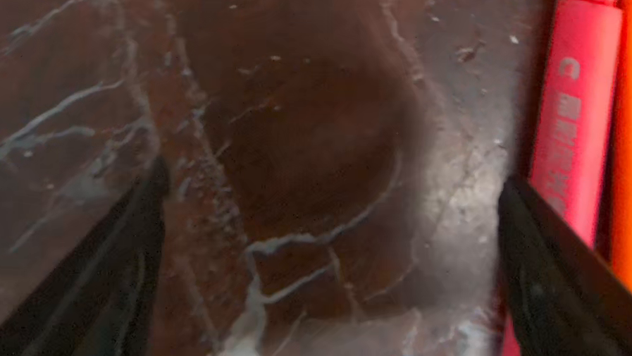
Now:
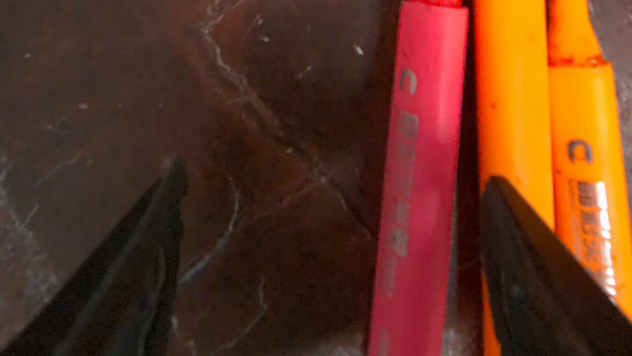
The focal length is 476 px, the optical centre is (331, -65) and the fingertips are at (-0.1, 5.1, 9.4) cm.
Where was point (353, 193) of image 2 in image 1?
[502, 165]
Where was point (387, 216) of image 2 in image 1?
[539, 187]
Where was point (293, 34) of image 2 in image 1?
[459, 18]
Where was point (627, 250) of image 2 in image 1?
out of view
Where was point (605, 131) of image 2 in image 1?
out of view
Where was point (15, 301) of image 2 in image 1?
[200, 226]
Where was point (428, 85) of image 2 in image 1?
[590, 72]
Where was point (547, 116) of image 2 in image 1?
out of view
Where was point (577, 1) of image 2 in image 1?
out of view
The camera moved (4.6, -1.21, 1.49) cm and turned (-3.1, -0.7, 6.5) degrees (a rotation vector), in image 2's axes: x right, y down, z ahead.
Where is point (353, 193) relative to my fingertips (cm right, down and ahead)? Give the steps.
In image 1: (502, 165)
Lens distortion: small
With the camera's turn undone = (502, 165) rotated by (3.1, 0.7, -6.5) degrees = (528, 115)
Parallax in x = 528 - 353 = 175 px
Pixels from centre = 528 - 331 = 197 px
Depth = (focal length * move right - pixels from centre * move ahead) / parallax = (476 * 4.6 - 197 * 1.49) / 175 = (2189.6 - 293.53) / 175 = 1896.07 / 175 = 10.8 cm
Right of the camera: about 0.5 cm
Down from the camera: about 5.4 cm
Offset = (right, down, depth) - fingertips = (0.5, 5.4, 10.8) - (-0.1, 5.1, 9.4) = (0.6, 0.3, 1.4) cm
Would closing now pinch that exact spot? maybe
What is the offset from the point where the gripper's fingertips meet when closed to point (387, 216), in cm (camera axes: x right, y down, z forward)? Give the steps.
In image 1: (539, 187)
Lens distortion: small
With the camera's turn undone = (539, 187) rotated by (3.1, 0.7, -6.5) degrees = (566, 132)
Parallax in x = 566 - 387 = 179 px
Pixels from centre = 566 - 331 = 235 px
Depth = (focal length * move right - pixels from centre * move ahead) / parallax = (476 * 4.6 - 235 * 1.49) / 179 = (2189.6 - 350.15) / 179 = 1839.45 / 179 = 10.3 cm
Right of the camera: about 1.2 cm
Down from the camera: about 5.7 cm
Offset = (right, down, depth) - fingertips = (1.2, 5.7, 10.3) - (-0.1, 5.1, 9.4) = (1.3, 0.6, 0.9) cm
Would closing now pinch that exact spot? maybe
